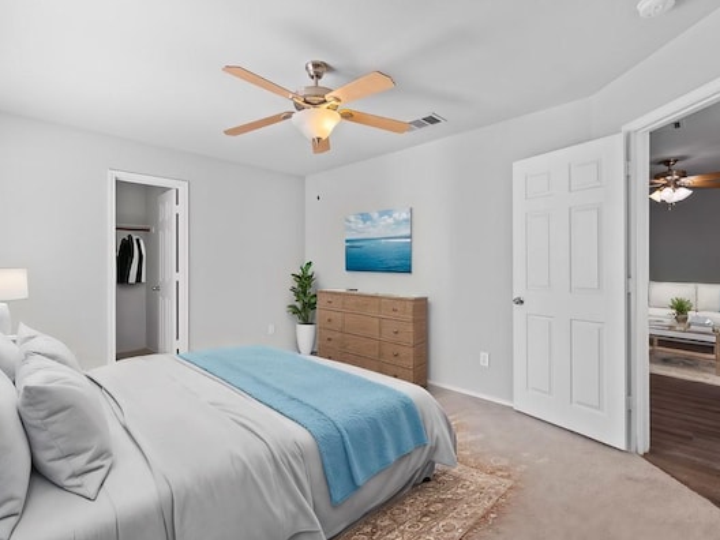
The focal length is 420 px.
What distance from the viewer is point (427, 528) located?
1.96 meters

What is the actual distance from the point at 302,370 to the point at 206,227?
290 centimetres

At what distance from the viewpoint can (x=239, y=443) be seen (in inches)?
63.0

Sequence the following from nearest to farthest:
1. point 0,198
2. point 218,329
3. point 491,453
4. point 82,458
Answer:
1. point 82,458
2. point 491,453
3. point 0,198
4. point 218,329

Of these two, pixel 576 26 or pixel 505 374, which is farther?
pixel 505 374

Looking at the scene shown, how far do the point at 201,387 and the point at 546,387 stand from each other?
2.55 meters

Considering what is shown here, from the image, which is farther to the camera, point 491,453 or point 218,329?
point 218,329

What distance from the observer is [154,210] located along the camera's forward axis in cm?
537

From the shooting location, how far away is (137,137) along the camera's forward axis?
4.07 m

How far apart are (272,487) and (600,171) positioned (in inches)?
113

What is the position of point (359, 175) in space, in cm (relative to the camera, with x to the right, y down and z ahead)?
(-2, -116, 509)

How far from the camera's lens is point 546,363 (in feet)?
10.8

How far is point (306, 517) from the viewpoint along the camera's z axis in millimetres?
1592

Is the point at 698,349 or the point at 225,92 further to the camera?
the point at 698,349

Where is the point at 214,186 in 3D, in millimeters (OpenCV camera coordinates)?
(-1719, -992, 4870)

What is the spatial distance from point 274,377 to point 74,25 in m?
2.19

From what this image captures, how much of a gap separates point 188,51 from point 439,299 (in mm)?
3050

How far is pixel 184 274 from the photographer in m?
4.61

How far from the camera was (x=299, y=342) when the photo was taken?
5564mm

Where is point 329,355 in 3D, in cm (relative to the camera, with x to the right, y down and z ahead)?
(-37, 101, 497)

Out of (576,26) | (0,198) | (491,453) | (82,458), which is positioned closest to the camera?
(82,458)

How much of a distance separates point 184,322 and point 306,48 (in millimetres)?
3329

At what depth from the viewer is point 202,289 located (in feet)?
15.7
